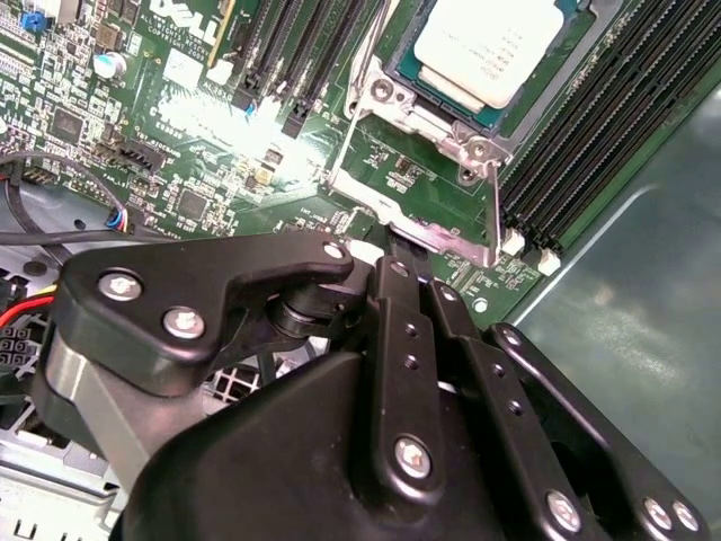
Prompt: closer to camera: the silver cpu cover located at x=389, y=100 or point x=188, y=372?
Response: Point x=188, y=372 is closest.

Prompt: Need the closer of the thin metal locking lever located at x=496, y=207 and point x=604, y=435 to the camera.
Response: It's point x=604, y=435.

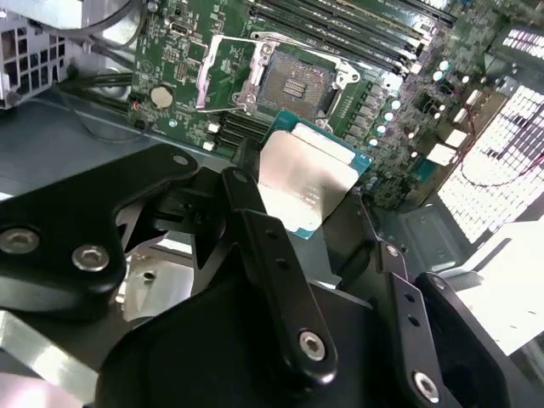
Prompt: closer to camera: the cpu located at x=311, y=182 or the cover located at x=223, y=74?
Response: The cpu is closest.

Prompt: Need the closer of point x=202, y=136 and point x=515, y=247 to the camera.
Response: It's point x=515, y=247.

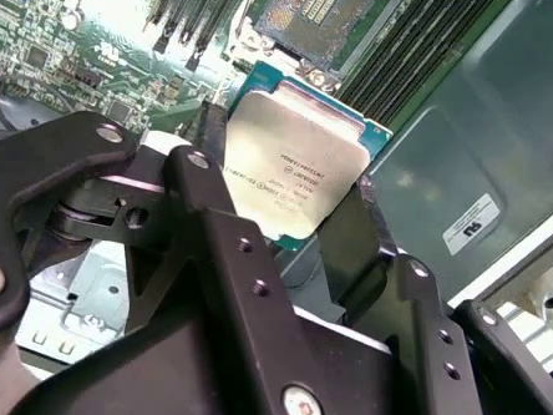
Prompt: closer to camera: the cpu located at x=297, y=161 or point x=495, y=273?
Response: The cpu located at x=297, y=161 is closest.

Prompt: Need the closer of point x=94, y=15 and point x=196, y=362 to the camera.
Response: It's point x=196, y=362.

